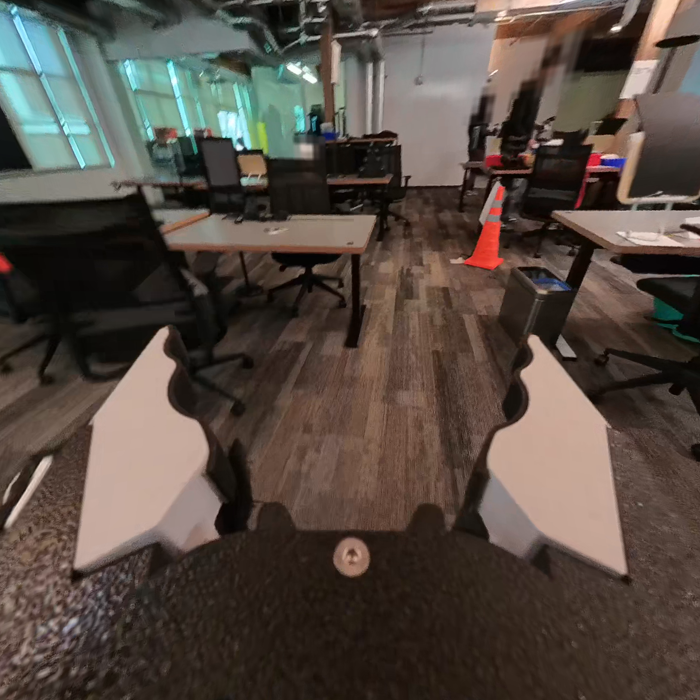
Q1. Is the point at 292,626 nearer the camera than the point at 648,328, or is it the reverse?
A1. The point at 292,626.

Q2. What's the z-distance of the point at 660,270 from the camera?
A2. 1.36 m.

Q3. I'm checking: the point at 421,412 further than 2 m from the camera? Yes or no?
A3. No.

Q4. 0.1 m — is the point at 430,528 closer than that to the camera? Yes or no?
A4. Yes.

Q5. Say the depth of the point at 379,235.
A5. 3.93 m.

